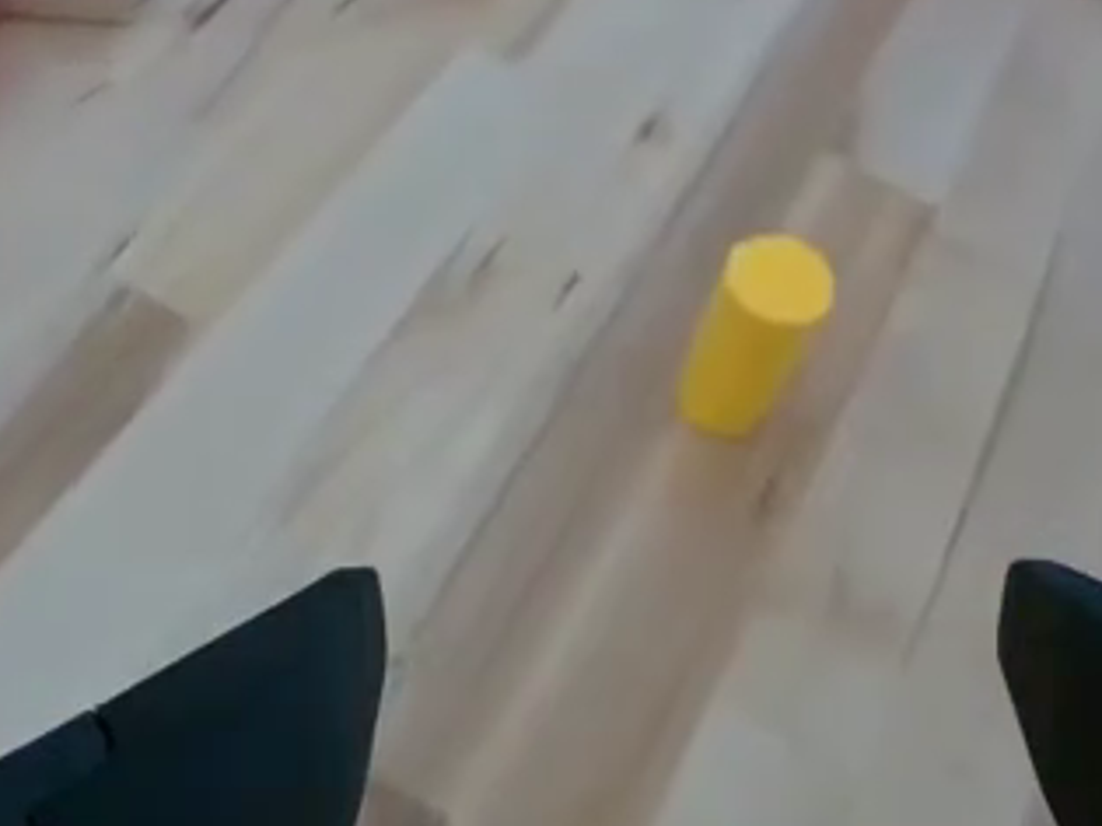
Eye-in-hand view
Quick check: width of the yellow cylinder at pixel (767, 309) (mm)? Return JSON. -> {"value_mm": 28}
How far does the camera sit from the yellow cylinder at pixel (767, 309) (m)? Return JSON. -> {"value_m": 0.291}
